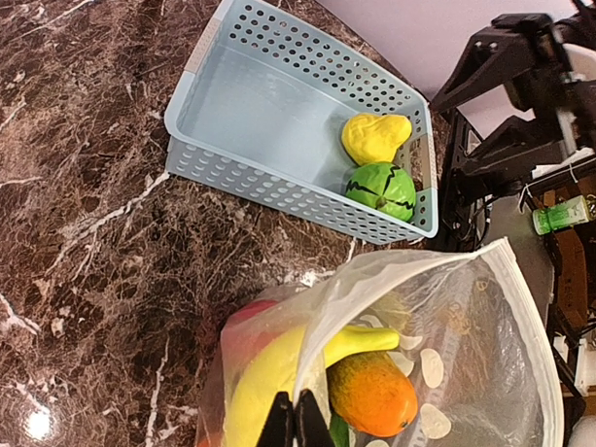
[request] In this picture, how far from the camera is the surface at [228, 96]? Tell me briefly.
[reply] About 35.6 centimeters from the camera.
[request] Could you estimate how far the surface at [310, 73] is from the camera? Tell me briefly.
[reply] Roughly 40.3 centimeters.
[request] What's the as-the-crow-flies distance from the surface at [571, 305] to the surface at [376, 110]? Tell me briefly.
[reply] Around 198.4 centimeters, point to point.
[request] the depth at the surface at [166, 266]? Tell me briefly.
[reply] Close to 27.8 centimeters.
[request] Depth of the surface at [571, 305] from the viewer? Tell me briefly.
[reply] It's roughly 150.8 centimeters from the lens.
